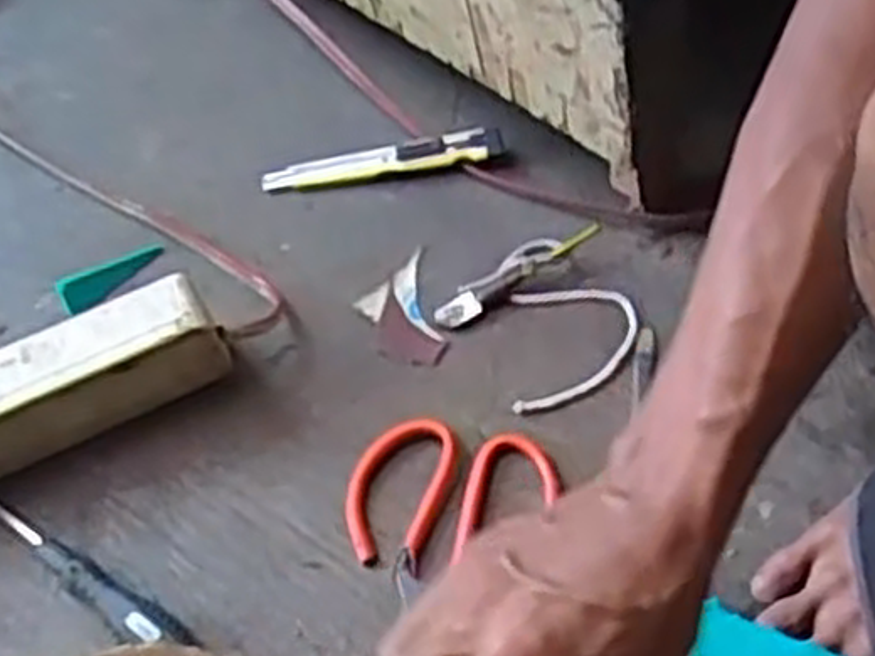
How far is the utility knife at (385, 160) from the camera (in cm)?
76.7
